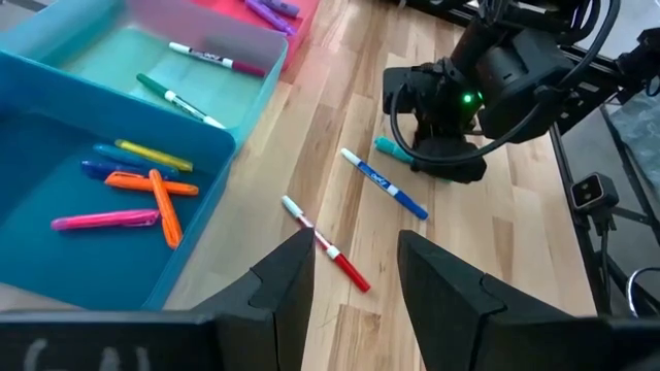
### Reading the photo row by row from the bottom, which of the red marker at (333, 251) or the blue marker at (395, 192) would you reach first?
The red marker

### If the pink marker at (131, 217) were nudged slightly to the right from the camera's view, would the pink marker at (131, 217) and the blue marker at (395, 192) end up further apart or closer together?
Closer together

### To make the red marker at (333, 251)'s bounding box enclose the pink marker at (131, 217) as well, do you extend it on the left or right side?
Left

